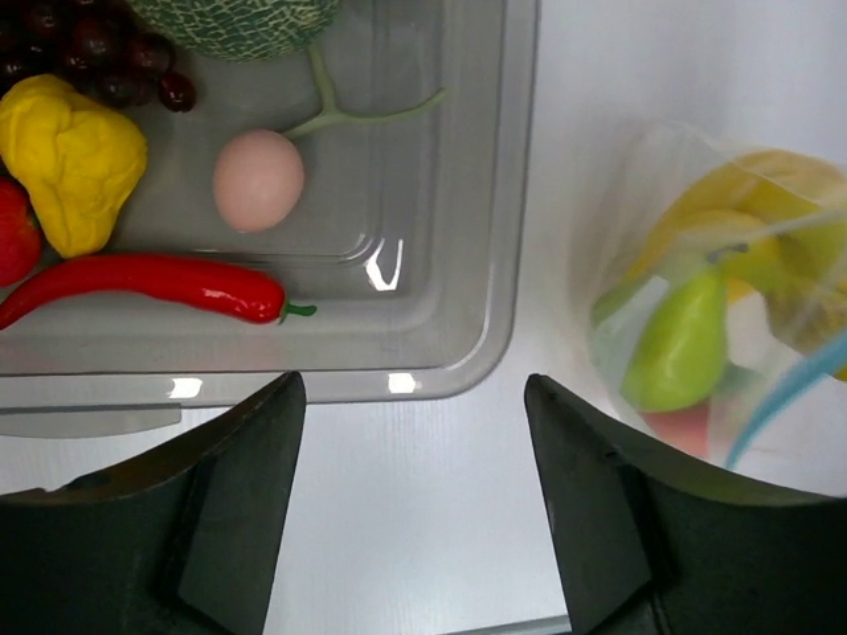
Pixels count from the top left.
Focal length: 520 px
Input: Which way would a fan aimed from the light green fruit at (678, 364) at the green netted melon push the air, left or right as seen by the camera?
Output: Left.
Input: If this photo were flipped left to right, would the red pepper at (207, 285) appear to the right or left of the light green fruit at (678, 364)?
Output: Right.
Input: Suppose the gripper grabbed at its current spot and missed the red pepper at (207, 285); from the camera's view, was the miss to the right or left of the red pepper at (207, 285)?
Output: Right.
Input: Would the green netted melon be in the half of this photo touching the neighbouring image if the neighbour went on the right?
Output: No.
